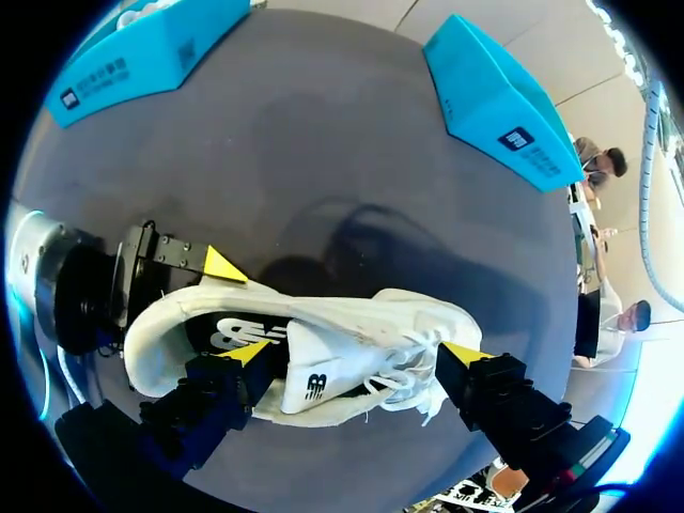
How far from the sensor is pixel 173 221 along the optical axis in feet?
0.52

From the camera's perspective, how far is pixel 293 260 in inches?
7.83

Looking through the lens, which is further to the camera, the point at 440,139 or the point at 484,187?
the point at 484,187

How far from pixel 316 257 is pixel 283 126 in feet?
0.50

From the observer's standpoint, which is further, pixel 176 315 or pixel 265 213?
pixel 265 213

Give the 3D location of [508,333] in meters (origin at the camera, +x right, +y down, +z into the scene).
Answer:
(0.250, 0.117, 0.298)

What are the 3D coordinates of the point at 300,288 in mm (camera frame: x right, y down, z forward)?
(-51, 23, 199)

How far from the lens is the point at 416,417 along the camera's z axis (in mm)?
225

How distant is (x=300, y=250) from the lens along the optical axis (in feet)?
0.66

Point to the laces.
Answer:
[401, 378]

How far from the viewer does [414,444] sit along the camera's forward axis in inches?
8.67

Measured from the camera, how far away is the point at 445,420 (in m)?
0.24

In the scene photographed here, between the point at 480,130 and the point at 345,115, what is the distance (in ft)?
0.69

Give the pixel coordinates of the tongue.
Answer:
(322,374)

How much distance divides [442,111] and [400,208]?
22.5 centimetres

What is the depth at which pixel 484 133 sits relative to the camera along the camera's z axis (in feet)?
0.89

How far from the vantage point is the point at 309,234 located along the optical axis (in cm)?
20.6

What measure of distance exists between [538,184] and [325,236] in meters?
0.51

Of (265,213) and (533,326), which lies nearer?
(265,213)
